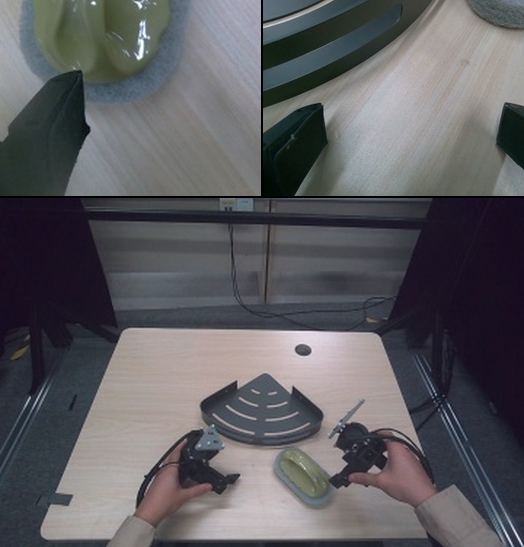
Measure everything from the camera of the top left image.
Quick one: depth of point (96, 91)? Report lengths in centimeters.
Approximately 16.4 cm.
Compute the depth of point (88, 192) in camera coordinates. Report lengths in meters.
Estimated at 0.177 m.
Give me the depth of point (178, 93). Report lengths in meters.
I'd estimate 0.159 m.
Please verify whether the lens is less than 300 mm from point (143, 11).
yes
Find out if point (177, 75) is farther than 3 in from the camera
yes
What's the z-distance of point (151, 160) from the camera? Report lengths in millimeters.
Point (151, 160) sits about 168 mm away.
